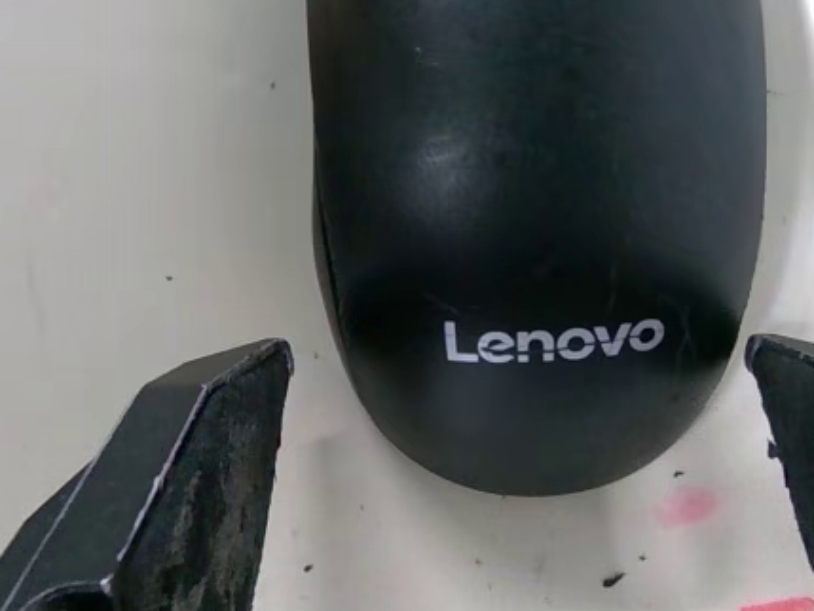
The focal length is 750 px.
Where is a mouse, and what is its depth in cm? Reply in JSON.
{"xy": [537, 35], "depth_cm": 9.2}
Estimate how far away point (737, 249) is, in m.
0.098
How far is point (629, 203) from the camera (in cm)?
9.0
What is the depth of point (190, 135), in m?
0.120
